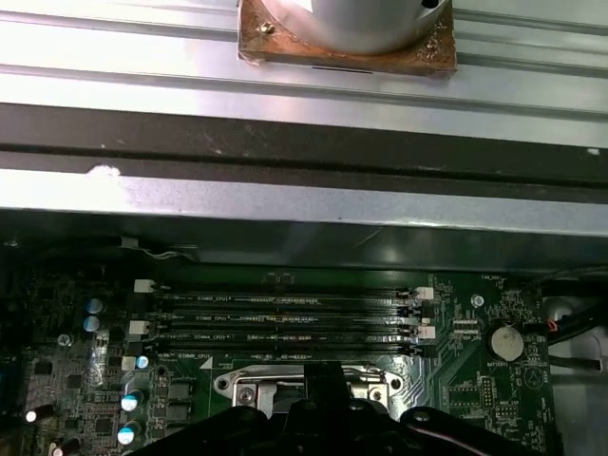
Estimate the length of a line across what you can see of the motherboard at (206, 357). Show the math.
Actual size: about 29.0 cm
Opposite edges: (21, 359), (547, 356)
Size in the image = sqrt((547 - 21)^2 + (359 - 356)^2) = 526 px
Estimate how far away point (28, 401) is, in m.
0.185
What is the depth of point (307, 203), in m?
0.068
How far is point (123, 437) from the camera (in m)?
0.180
